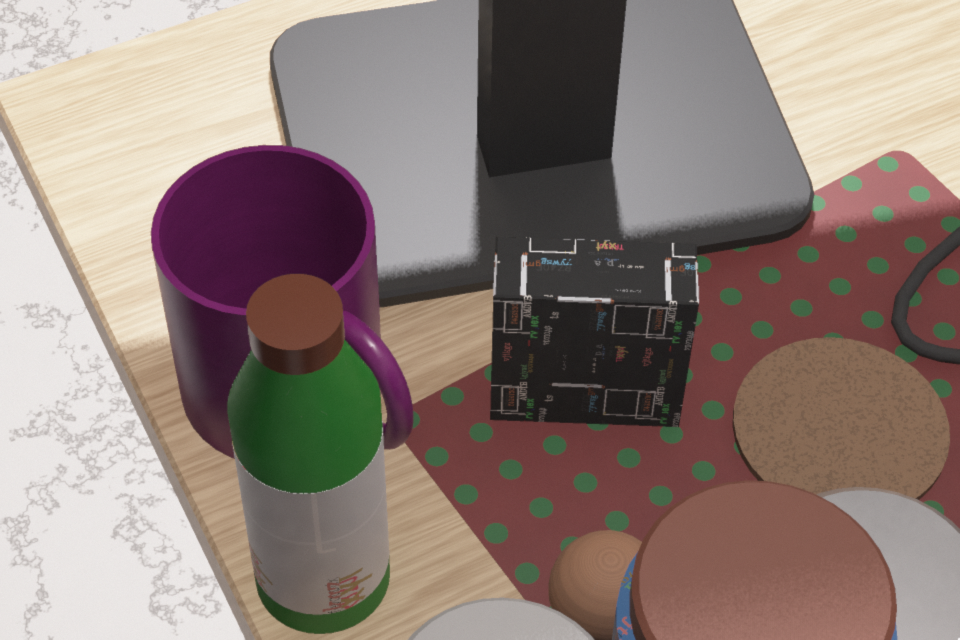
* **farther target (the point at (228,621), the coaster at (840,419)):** the point at (228,621)
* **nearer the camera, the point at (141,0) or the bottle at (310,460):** the bottle at (310,460)
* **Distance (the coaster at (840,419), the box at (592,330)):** 11.8 cm
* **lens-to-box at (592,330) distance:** 71.8 cm
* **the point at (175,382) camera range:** 77.9 cm
